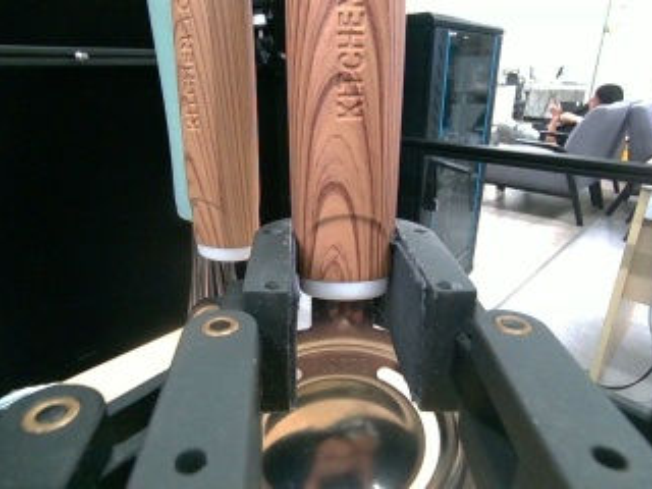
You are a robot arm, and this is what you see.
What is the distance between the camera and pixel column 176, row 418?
The camera is 5.2cm from pixel column 176, row 418.
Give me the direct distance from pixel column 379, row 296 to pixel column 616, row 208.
That's roughly 352.9cm.
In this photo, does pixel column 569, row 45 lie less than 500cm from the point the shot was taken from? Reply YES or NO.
YES
